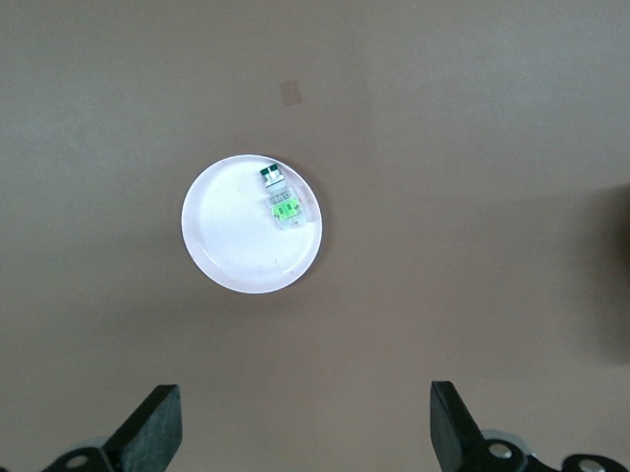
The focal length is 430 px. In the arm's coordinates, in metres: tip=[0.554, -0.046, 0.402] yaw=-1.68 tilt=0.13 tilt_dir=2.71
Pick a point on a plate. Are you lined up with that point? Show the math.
Plate: pixel (236, 240)
Spot straight below the gripper: (340, 212)
Error right in the image ≈ -0.142 m
Error up in the image ≈ -0.035 m
Image right, in the arm's axes = (cos(yaw), sin(yaw)) = (cos(-1.68), sin(-1.68)) = (-0.109, -0.994)
Image up, in the arm's axes = (-sin(yaw), cos(yaw)) = (0.994, -0.109)
Move = error right × image right + error up × image up = -0.142 × (-0.109, -0.994) + (-0.035) × (0.994, -0.109) = (-0.019, 0.145) m
New position = tip + move = (0.554, -0.046) + (-0.019, 0.145) = (0.535, 0.099) m
Length of the move = √((-0.019)² + 0.145²) = 0.146 m
Lined up (within 0.02 m)? 0.146 ≥ 0.02, so no
